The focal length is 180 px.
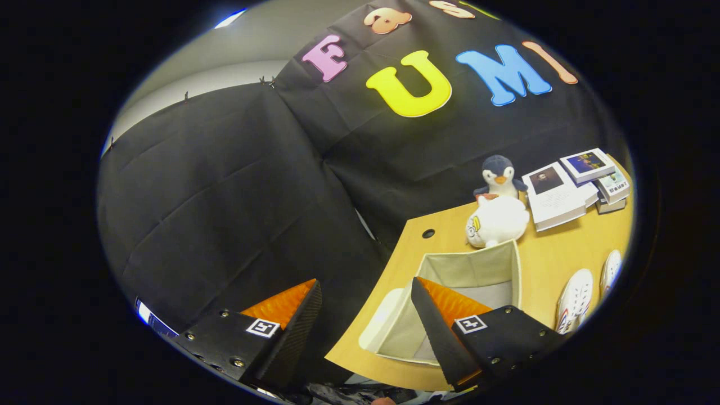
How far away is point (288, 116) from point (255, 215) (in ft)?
2.385

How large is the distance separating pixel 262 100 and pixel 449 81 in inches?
41.71

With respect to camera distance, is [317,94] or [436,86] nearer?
[436,86]

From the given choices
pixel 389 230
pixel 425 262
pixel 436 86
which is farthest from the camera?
pixel 389 230

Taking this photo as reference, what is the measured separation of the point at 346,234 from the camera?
0.967 m

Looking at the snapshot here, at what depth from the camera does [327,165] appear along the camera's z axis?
1.036 metres

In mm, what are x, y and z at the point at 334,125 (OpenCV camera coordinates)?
(-166, -511, 876)

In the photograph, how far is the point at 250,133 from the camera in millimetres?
749

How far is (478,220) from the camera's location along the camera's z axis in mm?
447

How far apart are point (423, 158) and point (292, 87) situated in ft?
3.102

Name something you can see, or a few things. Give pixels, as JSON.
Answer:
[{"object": "wooden bench", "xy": [557, 247]}]

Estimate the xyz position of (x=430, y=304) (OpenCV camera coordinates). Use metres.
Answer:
(0.042, 0.070, 0.100)

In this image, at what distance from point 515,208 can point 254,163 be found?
1.035 meters

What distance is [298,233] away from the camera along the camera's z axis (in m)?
0.803

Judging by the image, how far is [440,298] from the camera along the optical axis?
0.341 feet

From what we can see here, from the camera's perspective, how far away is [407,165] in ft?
2.705

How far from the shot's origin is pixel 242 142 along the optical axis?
71.3 cm

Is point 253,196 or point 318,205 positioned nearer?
point 253,196
